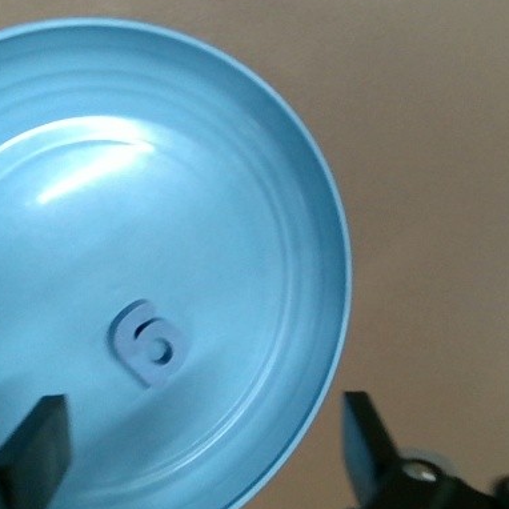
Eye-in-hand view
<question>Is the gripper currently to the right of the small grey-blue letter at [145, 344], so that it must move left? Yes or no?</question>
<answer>yes</answer>
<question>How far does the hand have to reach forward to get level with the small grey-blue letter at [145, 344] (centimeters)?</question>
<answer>The small grey-blue letter at [145, 344] is 3.9 cm ahead.</answer>
